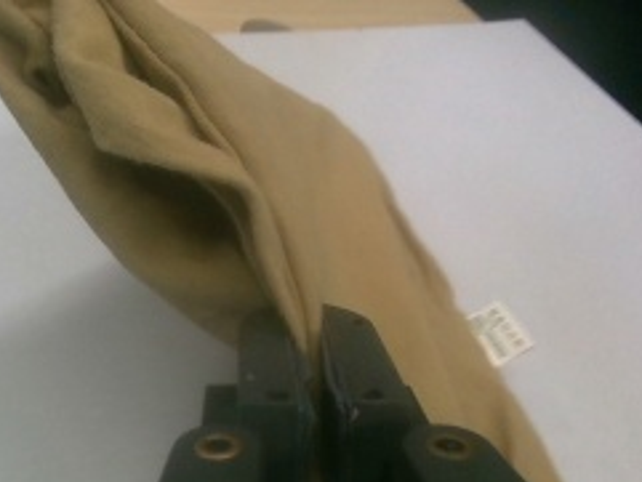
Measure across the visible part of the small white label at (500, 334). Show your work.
True span ~ 2.6 cm
Opposite edges: (483, 307), (515, 356)
Apparent span = sqrt((515 - 483)**2 + (356 - 307)**2) = 59 px
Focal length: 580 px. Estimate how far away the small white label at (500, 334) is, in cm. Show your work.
Distance from the camera = focal length * true span / apparent span = 580 * 2.6 / 59 = 25.6 cm
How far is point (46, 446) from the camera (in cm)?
16.7
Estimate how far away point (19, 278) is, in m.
0.19
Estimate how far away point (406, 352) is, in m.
0.18
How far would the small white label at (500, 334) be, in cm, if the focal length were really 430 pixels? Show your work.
Distance from the camera = focal length * true span / apparent span = 430 * 2.6 / 59 = 18.9 cm
